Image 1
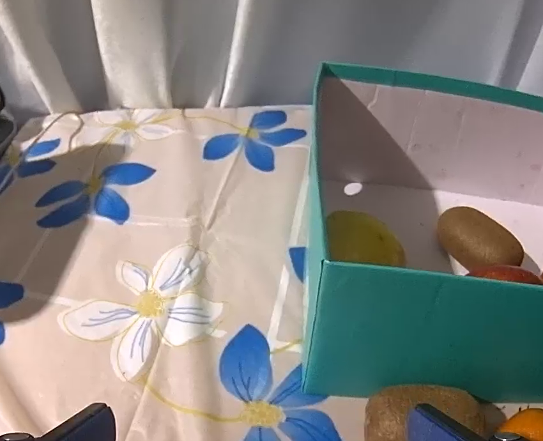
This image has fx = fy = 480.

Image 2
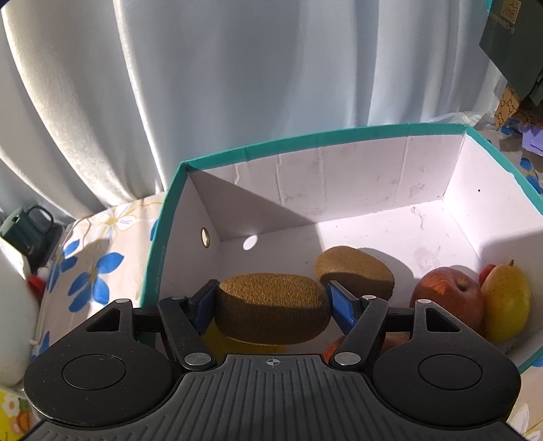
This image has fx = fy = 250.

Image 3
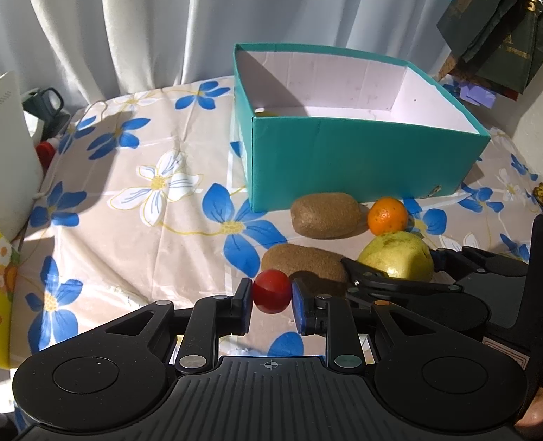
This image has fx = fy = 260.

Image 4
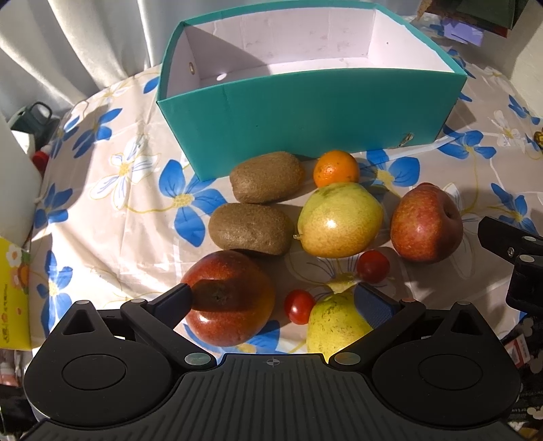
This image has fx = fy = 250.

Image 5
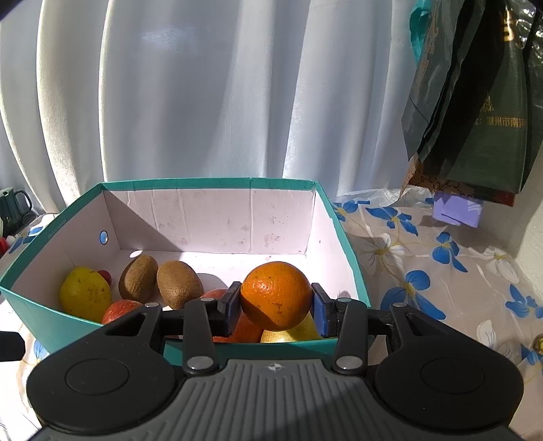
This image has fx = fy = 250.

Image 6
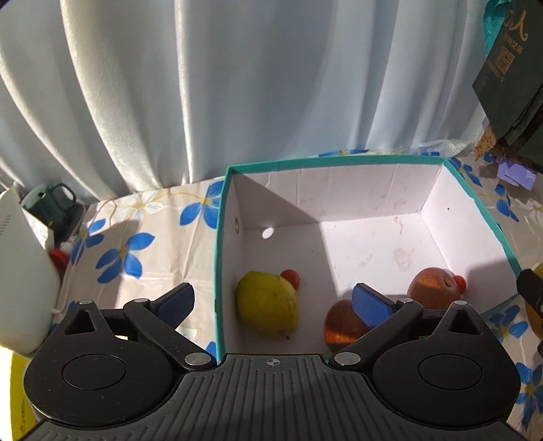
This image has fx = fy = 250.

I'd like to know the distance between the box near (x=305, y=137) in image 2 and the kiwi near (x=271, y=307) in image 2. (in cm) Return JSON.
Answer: {"answer_cm": 13.9}
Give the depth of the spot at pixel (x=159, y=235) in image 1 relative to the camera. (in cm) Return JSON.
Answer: {"answer_cm": 34.8}
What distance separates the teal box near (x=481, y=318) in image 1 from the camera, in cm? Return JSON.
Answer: {"answer_cm": 19.6}
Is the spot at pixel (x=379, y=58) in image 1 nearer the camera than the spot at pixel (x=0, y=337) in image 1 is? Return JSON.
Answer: {"answer": false}
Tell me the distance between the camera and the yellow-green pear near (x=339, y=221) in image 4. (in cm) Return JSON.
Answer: {"answer_cm": 16.7}
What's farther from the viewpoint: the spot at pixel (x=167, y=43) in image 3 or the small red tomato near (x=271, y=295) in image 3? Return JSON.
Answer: {"answer": "spot at pixel (x=167, y=43) in image 3"}
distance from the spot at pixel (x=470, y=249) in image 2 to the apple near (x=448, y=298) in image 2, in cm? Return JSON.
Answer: {"answer_cm": 12.7}
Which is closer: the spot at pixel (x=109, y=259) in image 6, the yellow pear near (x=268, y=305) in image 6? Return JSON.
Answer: {"answer": "yellow pear near (x=268, y=305) in image 6"}
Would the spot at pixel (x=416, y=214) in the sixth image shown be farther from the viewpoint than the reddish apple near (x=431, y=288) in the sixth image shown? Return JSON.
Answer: {"answer": true}
